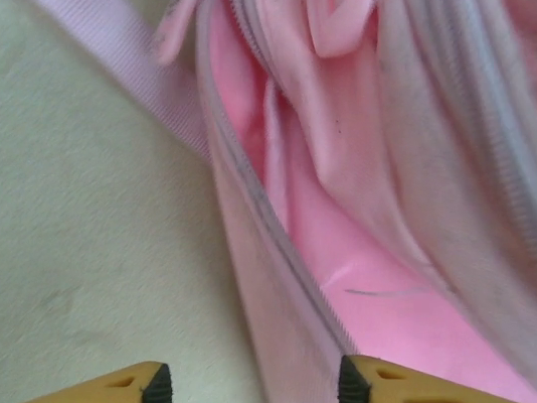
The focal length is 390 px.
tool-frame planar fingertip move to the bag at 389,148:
Right 1.6 inches and up 1.7 inches
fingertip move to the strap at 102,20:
Left 2.0 inches, up 3.1 inches and forward 3.1 inches
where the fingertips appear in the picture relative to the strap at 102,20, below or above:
Below
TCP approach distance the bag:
1.9 inches
